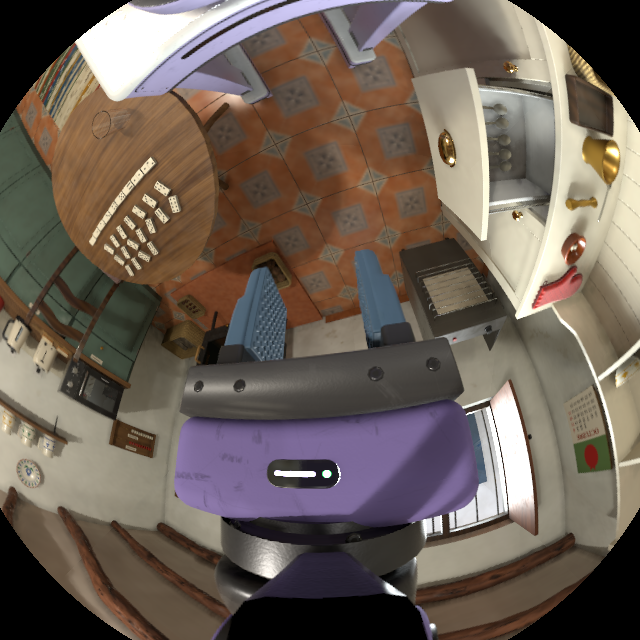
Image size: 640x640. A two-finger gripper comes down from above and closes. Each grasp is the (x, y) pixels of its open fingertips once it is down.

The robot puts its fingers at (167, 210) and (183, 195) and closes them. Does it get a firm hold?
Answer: Yes

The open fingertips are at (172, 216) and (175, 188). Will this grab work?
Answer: Yes

